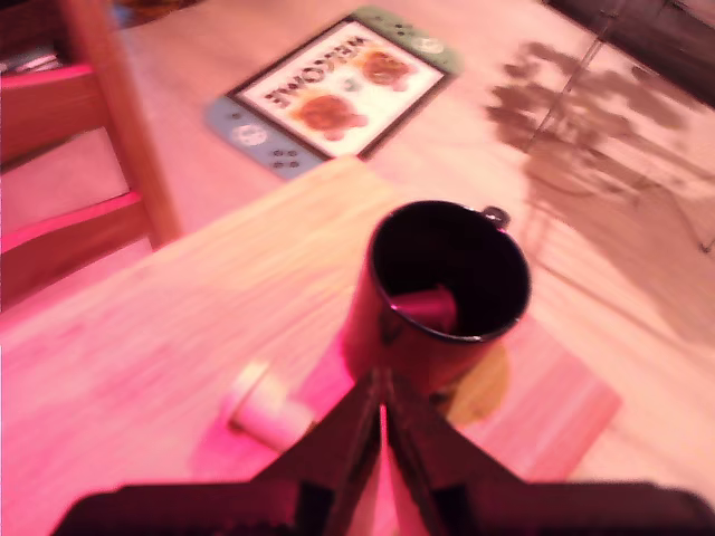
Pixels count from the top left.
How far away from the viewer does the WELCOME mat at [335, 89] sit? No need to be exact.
Around 1.6m.

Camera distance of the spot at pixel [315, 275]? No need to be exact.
Around 0.3m.

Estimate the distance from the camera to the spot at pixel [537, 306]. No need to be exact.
Around 1.3m.

